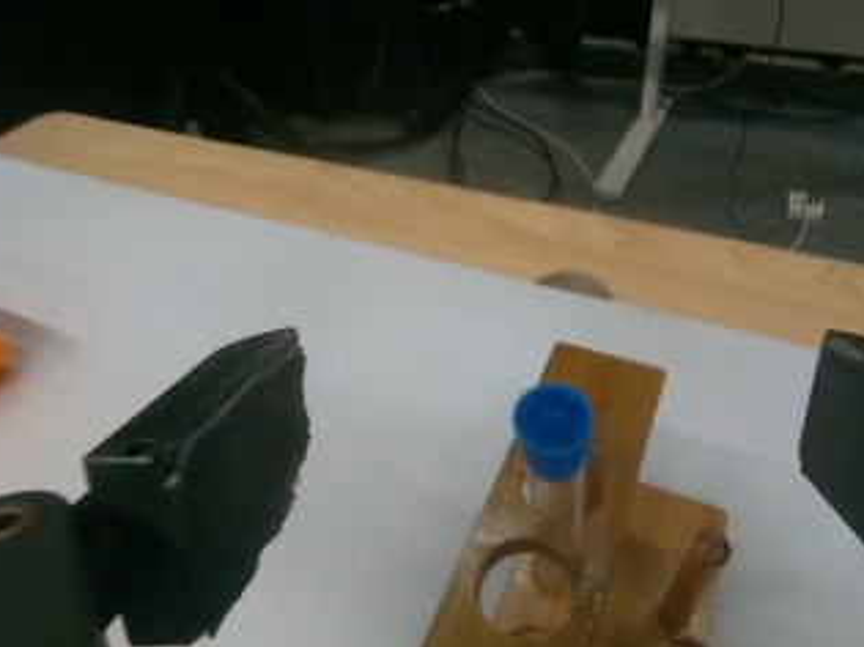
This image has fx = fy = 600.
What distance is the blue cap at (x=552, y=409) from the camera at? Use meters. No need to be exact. Depth: 0.12 m.
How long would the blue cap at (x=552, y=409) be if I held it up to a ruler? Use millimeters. Maybe 20 mm.
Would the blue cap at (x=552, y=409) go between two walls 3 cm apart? Yes
